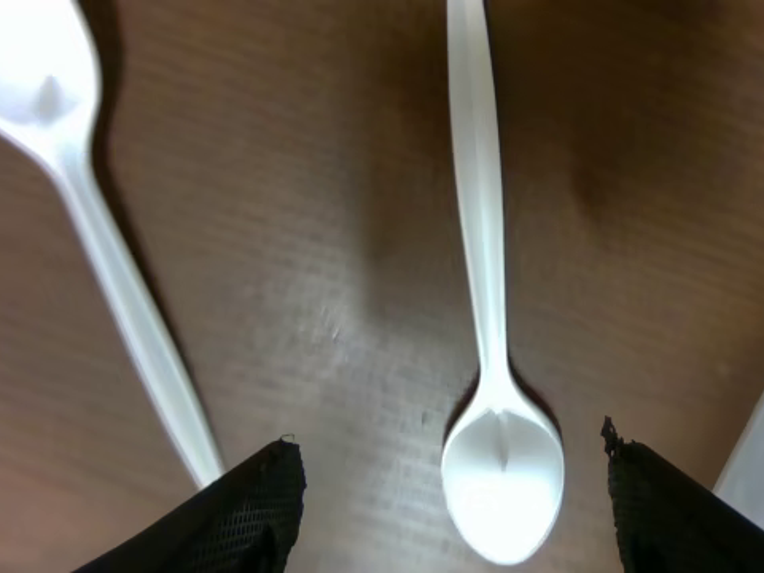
Prompt: How far must I translate sideways so my jaws align with the spoon located at (18, 62)?
(1) 10 cm to the left
(2) 10 cm to the right
Response: 1

Prompt: Compute the distance along the gripper's forward axis from the finger tips to the spoon located at (18, 62).
(1) 6 cm
(2) 10 cm
Response: 1

Prompt: Looking at the wrist camera feed, what's the up/down separation between the spoon located at (18, 62) and the gripper's pointing line?
(1) 7 cm up
(2) 7 cm down
Response: 1

